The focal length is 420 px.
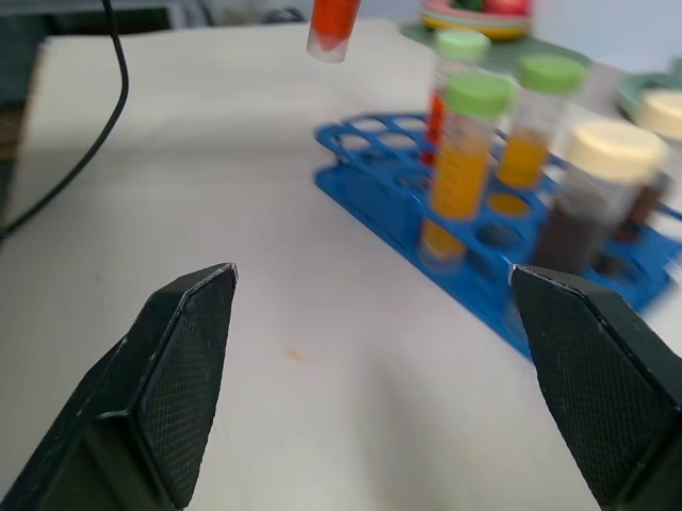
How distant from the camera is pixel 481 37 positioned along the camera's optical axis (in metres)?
0.275

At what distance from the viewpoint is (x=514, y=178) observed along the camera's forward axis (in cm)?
26.8

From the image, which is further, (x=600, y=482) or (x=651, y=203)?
(x=651, y=203)

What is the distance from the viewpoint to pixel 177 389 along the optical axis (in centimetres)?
6.5

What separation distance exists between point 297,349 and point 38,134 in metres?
0.363

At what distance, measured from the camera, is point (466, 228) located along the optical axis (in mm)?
235

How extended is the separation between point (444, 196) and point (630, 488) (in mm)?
188

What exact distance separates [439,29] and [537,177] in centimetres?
53.9

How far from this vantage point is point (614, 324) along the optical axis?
6.8 centimetres

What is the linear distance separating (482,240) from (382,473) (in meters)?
0.134

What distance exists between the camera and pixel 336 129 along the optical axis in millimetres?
327

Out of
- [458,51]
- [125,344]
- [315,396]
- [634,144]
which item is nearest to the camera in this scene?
[125,344]

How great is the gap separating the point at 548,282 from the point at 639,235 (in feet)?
0.616

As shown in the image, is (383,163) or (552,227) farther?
(383,163)

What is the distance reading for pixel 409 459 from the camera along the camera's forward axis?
18.2 cm

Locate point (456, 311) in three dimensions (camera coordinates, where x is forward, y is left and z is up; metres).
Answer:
(0.252, -0.071, -0.034)

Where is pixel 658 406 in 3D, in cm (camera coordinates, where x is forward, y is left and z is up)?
(5.7, -4.4, -2.1)

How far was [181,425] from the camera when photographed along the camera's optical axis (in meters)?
0.066

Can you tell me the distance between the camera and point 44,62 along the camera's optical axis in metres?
0.570

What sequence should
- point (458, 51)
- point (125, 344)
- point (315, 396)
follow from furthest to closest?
point (458, 51)
point (315, 396)
point (125, 344)

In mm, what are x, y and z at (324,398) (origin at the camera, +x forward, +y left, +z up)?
(203, 7, -70)

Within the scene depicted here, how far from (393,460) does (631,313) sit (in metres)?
0.139
